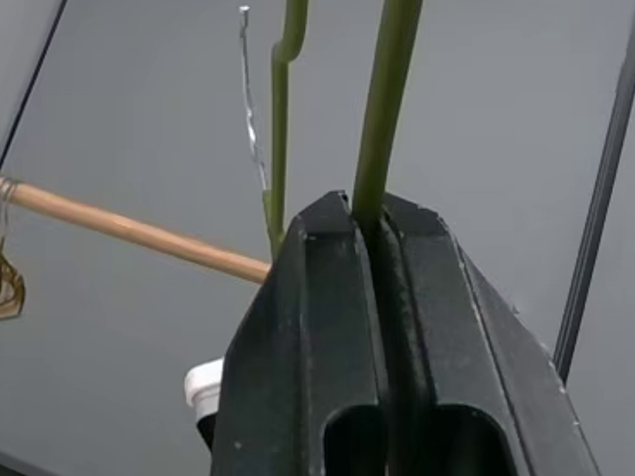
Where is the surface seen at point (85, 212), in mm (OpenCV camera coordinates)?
(-275, -30, 797)

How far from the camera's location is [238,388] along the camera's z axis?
6.7 centimetres

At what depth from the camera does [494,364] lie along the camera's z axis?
67 millimetres

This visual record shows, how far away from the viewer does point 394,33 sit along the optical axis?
7.4cm

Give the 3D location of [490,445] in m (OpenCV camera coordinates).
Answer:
(0.016, 0.019, 0.064)

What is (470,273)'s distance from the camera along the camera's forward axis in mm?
78

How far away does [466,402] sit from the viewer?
64 millimetres

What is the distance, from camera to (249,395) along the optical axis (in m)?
0.07

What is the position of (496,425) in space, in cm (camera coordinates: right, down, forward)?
(1.6, 1.7, 6.3)

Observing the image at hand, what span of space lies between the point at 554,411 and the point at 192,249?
2.488 feet

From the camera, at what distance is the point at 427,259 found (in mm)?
77

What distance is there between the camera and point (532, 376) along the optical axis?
0.226 feet

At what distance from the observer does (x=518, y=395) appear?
67 mm
